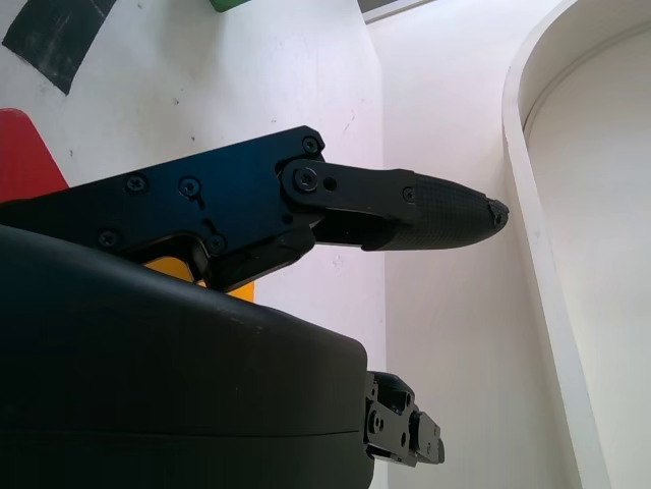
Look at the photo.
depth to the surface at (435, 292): 71.7 cm
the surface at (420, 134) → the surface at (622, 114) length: 40.4 cm
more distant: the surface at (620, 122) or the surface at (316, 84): the surface at (620, 122)
